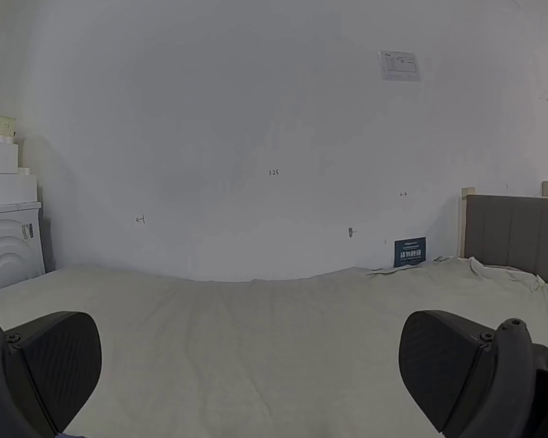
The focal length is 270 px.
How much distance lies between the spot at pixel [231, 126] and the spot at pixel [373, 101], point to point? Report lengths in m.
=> 0.681 meters
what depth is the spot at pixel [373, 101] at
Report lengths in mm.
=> 1137 millimeters
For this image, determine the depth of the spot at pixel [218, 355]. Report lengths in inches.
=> 23.1 inches
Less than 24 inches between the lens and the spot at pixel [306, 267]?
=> No
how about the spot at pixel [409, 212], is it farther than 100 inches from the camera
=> No
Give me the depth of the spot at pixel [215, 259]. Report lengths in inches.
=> 47.8 inches
